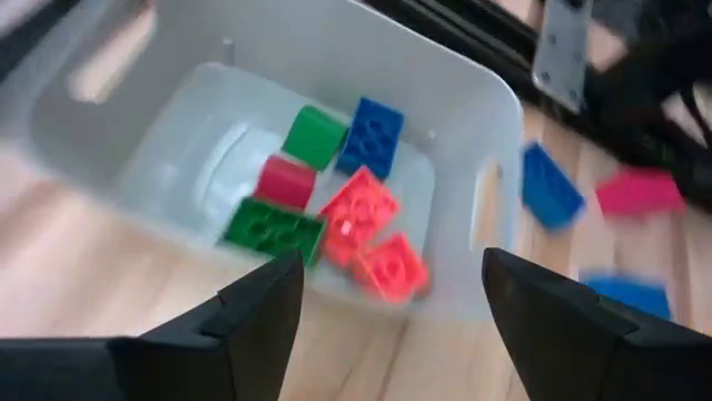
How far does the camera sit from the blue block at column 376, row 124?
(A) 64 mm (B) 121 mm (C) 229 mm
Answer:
C
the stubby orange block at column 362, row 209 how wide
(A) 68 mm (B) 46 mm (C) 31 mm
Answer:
C
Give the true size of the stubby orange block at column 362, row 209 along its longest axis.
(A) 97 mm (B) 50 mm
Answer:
B
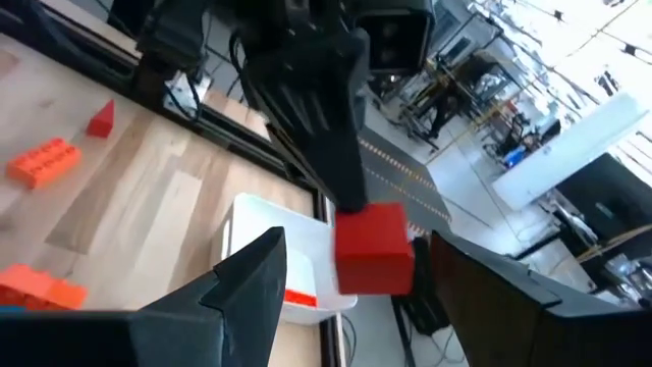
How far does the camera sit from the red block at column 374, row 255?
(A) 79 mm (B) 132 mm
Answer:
B
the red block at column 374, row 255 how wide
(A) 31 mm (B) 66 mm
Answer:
A
